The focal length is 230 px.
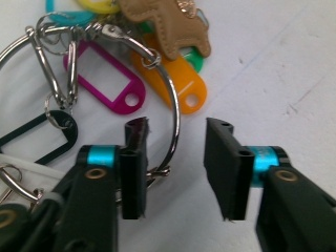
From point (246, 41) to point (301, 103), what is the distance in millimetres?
46

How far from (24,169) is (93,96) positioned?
46 mm

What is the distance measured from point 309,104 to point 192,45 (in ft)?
0.240

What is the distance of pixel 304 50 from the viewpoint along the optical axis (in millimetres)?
136

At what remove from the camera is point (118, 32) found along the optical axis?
0.330 feet

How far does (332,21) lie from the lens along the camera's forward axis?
143 millimetres

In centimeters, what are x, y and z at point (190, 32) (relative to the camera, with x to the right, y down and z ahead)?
(1.1, -4.7, 11.6)

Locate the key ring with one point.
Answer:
[171, 111]

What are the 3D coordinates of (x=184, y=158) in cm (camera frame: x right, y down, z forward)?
(0.8, 1.6, 11.5)

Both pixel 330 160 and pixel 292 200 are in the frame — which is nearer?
pixel 292 200

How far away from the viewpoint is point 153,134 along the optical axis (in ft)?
0.374

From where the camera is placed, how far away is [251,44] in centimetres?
13.1

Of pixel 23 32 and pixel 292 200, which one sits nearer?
pixel 292 200

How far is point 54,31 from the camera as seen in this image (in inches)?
3.74

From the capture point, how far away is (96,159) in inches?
2.87

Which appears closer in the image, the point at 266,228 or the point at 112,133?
the point at 266,228

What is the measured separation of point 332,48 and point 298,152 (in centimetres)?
6.7

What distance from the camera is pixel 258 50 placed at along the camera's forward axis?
13.2 centimetres
